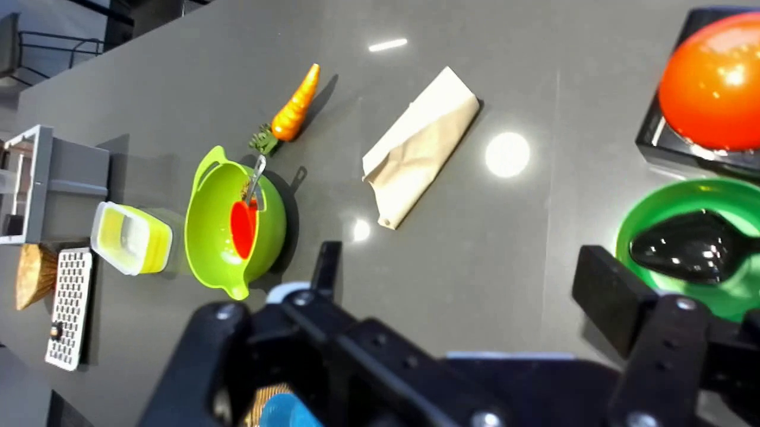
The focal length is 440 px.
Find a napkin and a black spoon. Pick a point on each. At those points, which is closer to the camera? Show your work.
Napkin: pixel (402, 163), depth ≈ 50.5 cm
Black spoon: pixel (692, 248), depth ≈ 34.9 cm
Comparison: 34.9 < 50.5
Answer: black spoon
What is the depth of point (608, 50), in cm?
42.2
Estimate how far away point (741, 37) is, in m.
0.269
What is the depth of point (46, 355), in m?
1.126
